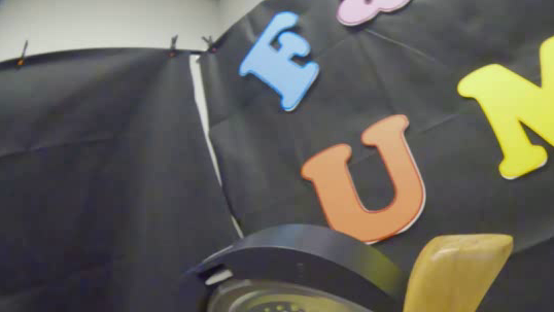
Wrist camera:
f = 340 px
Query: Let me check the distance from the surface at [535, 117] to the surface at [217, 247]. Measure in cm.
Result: Straight line: 89.1 centimeters.
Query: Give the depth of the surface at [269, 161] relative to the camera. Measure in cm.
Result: Roughly 96.2 centimeters from the viewpoint.
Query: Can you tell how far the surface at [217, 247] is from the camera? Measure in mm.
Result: Estimated at 906 millimeters.
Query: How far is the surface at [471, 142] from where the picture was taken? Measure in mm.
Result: 623 millimeters.
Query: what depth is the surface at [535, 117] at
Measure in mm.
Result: Approximately 534 millimeters.
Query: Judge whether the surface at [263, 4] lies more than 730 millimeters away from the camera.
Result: Yep
